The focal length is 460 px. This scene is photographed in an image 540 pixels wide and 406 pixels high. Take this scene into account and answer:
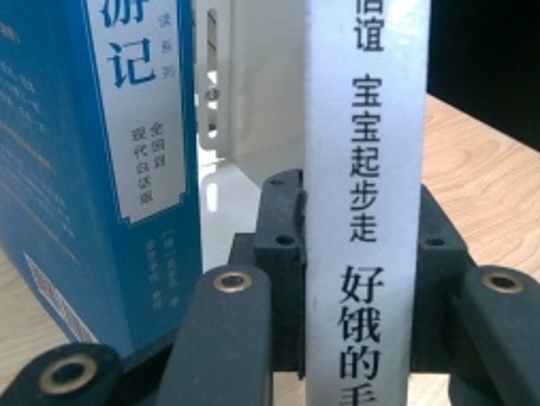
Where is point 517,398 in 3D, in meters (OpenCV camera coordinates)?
(0.030, 0.024, 0.055)

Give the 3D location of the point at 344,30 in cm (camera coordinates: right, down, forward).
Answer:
(1.1, -2.5, 6.5)

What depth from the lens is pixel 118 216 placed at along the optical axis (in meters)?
0.119

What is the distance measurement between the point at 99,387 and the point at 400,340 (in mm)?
48

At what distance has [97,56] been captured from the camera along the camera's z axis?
9.4 cm

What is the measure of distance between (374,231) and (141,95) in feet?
0.203

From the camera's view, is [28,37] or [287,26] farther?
[287,26]

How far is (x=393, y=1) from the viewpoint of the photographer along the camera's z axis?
6.3cm

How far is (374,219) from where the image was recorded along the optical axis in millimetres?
73

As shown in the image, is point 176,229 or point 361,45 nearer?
point 361,45

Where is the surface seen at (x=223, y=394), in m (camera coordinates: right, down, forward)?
(-0.005, 0.022, 0.054)

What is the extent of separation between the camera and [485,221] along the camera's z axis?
1.075 feet

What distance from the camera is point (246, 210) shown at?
1.026ft

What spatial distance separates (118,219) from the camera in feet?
0.391

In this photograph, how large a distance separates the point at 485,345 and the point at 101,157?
3.40 inches

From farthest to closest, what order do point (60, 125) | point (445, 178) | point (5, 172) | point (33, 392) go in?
point (445, 178) → point (5, 172) → point (60, 125) → point (33, 392)

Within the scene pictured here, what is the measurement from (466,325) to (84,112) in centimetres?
8.5

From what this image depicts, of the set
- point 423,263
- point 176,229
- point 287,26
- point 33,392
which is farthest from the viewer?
point 287,26

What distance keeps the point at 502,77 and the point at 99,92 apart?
3.164 feet

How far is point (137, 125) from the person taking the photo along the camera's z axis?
4.25 inches

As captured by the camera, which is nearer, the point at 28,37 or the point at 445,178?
the point at 28,37

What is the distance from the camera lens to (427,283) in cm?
8.0

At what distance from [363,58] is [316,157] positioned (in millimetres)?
16
